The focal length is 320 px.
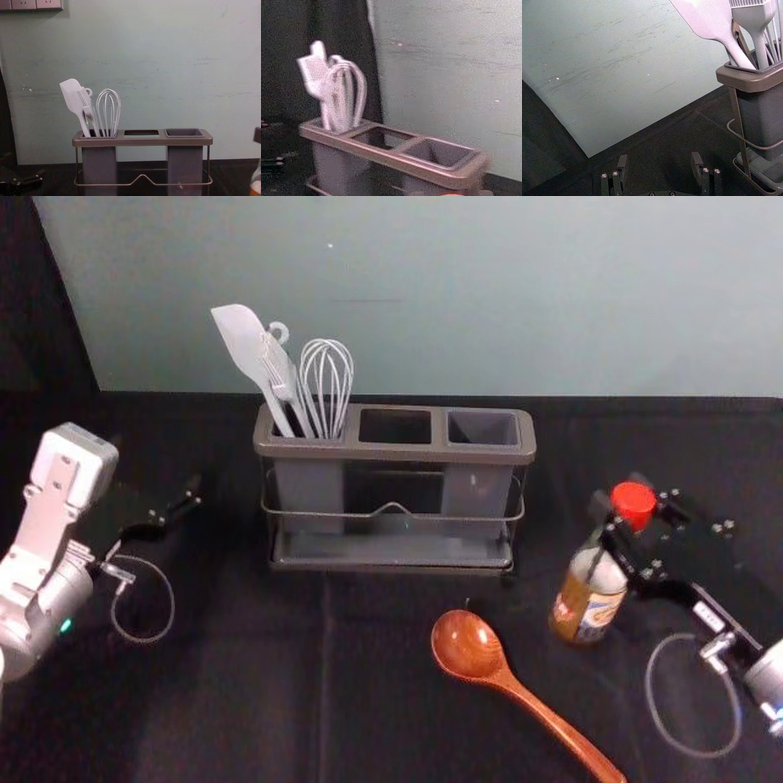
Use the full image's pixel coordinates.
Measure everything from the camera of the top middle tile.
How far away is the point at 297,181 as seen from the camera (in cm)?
60.2

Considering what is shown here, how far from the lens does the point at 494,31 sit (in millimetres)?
794

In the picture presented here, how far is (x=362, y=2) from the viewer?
0.999 meters

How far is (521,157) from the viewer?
33.11 inches

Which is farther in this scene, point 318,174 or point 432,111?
point 432,111

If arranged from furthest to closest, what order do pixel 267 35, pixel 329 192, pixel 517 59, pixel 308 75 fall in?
pixel 267 35 → pixel 517 59 → pixel 329 192 → pixel 308 75

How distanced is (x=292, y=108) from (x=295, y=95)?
42 mm

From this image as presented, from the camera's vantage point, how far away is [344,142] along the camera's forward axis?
1.176ft

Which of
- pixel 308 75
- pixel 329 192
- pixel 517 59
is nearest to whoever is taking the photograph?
pixel 308 75

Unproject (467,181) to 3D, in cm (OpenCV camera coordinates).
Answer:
(6.5, 7.1, 27.1)

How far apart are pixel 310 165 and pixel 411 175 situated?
0.397 m

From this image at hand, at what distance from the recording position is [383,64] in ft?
3.491

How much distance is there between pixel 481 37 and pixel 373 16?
1.225 feet

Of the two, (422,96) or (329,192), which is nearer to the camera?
(329,192)

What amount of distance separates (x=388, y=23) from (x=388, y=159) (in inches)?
29.38

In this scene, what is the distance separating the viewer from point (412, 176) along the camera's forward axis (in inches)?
12.29

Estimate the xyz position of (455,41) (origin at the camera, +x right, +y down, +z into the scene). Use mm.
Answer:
(178, -158, 874)

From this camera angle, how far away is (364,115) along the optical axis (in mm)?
1083

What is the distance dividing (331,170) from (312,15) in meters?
0.659

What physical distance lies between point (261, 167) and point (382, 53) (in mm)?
653

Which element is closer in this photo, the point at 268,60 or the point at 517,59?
the point at 517,59

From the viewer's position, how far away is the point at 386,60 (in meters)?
1.052

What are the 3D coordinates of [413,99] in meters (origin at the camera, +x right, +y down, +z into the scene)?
(0.070, 0.003, 1.022)
